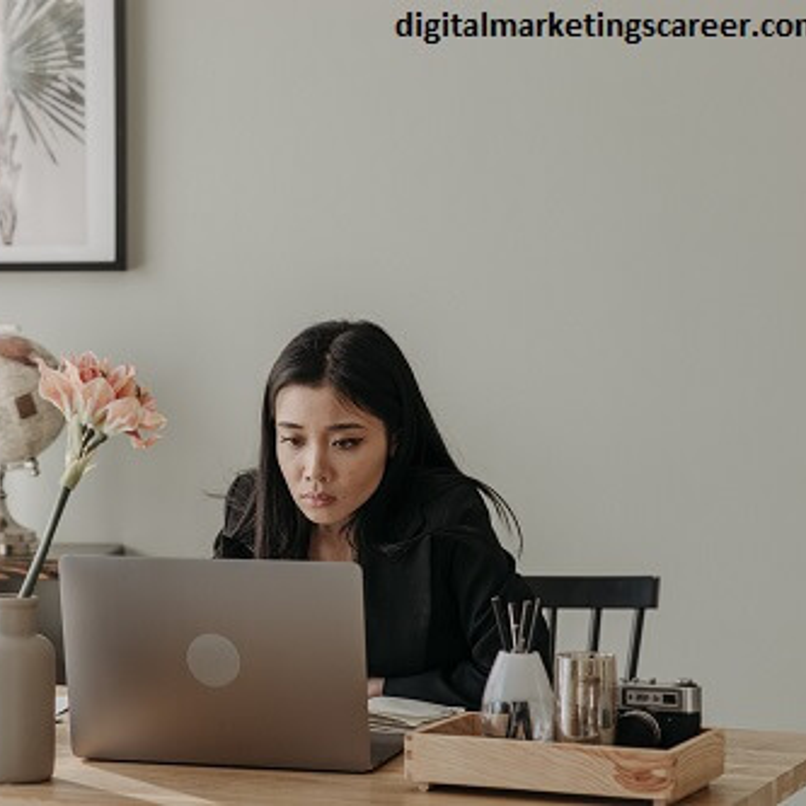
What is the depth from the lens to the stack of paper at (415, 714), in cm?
264.1
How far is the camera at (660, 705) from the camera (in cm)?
234.2
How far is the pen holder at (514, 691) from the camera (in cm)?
233.0
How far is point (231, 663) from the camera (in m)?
2.385
